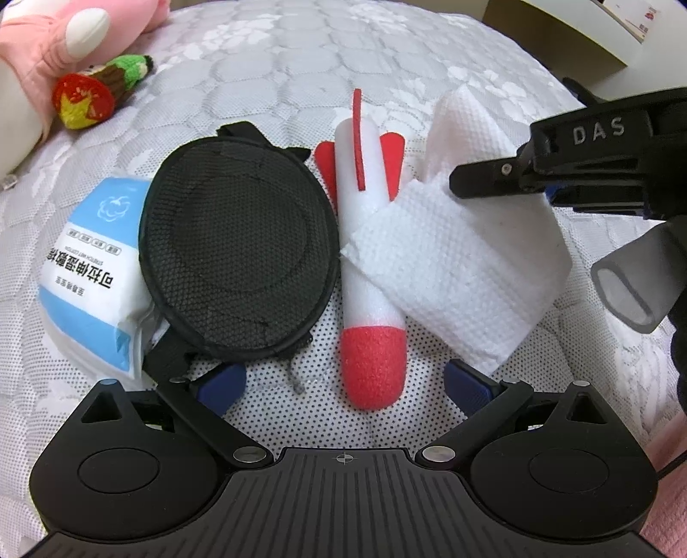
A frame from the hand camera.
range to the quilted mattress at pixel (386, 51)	33.0 cm
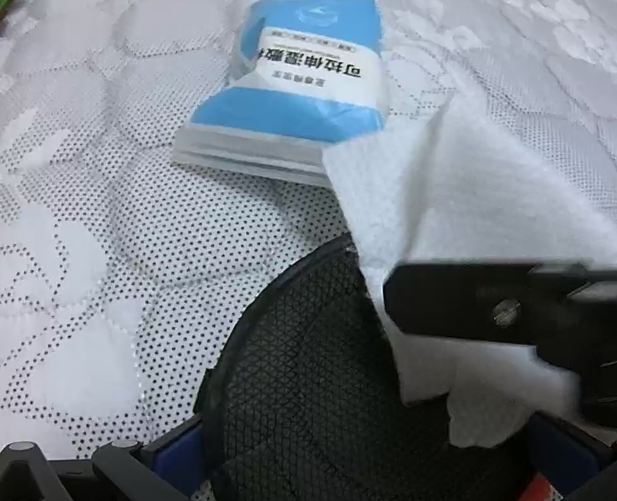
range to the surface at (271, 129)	17.9 cm
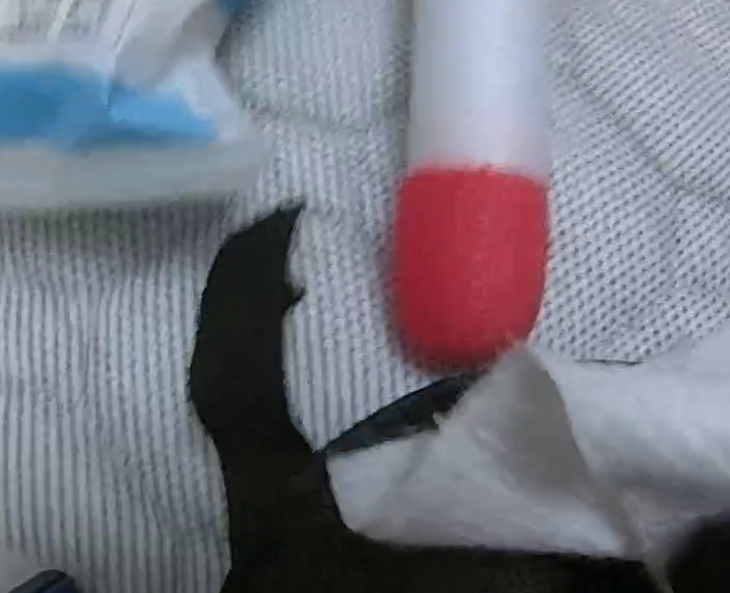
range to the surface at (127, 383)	14.6 cm
